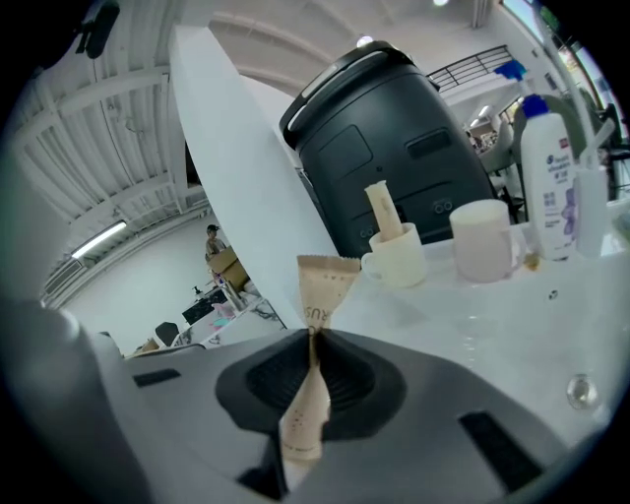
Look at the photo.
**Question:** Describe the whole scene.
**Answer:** A wide-angle view shows a gripper holding a beige packet near a glossy white surface. Two pale cups, one with a beige packet in it, stand there along with a white bottle, and a large dark container is behind them. In the background is a bright room with a white ribbed ceiling, a cluttered table and a person.

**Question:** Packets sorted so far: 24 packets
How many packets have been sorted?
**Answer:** So far, 24 packets have been sorted.

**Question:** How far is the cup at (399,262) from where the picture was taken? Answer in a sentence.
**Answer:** The cup at (399,262) sits about 22.3cm away.

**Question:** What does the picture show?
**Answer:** A gripper holds a beige paper packet in front of a white surface with two pale cups, a white bottle and a large dark container.

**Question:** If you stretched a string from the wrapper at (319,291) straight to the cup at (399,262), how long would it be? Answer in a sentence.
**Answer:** My estimate is 17.5cm.

